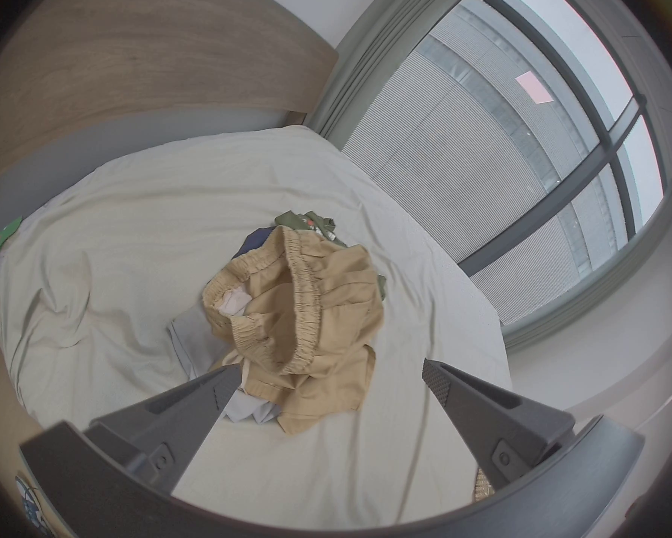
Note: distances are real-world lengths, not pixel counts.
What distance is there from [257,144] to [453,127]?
1.252 meters

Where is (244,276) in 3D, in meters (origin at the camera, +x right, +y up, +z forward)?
(-0.137, -0.011, 0.276)

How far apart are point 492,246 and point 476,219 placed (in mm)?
262

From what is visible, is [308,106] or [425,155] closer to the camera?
[308,106]

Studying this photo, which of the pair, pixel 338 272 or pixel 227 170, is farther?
pixel 227 170

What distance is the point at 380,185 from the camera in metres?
1.421

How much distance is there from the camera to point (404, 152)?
1223 millimetres

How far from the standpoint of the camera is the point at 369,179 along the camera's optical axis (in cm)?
109.3

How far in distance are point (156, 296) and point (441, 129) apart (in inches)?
63.51

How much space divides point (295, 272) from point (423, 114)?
144.9 centimetres

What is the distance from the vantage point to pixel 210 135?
0.514 metres

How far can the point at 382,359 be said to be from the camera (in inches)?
16.32

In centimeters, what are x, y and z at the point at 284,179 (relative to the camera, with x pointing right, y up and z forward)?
(-16.1, 28.1, 56.8)

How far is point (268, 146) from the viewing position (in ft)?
2.084

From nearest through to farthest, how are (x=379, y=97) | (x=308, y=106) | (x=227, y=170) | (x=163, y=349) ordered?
1. (x=163, y=349)
2. (x=227, y=170)
3. (x=308, y=106)
4. (x=379, y=97)

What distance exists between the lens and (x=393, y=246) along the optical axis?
29.33 inches

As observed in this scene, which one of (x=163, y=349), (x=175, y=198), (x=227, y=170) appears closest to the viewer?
(x=163, y=349)

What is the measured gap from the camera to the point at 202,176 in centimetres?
38.8

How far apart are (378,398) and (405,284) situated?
381mm

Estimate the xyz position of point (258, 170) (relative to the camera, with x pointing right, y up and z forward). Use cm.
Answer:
(-23.0, 29.7, 52.2)

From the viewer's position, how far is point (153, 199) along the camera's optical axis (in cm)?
28.3

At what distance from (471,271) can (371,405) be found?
5.044 ft

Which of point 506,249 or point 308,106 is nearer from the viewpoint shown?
point 308,106
